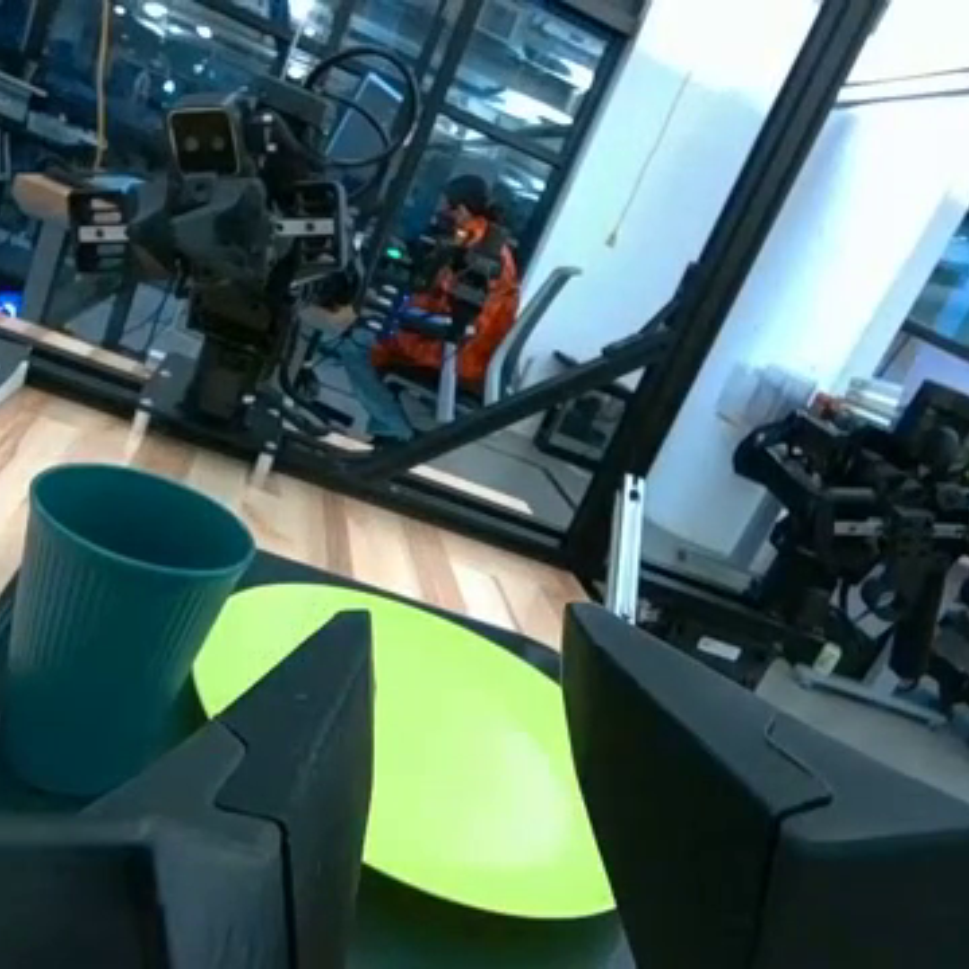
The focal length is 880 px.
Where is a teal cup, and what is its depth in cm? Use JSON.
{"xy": [117, 647], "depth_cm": 28.9}
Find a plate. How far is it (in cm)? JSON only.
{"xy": [480, 830], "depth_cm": 39.7}
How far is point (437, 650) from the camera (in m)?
0.531
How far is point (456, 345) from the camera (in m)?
3.193
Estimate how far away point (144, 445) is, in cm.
69.8
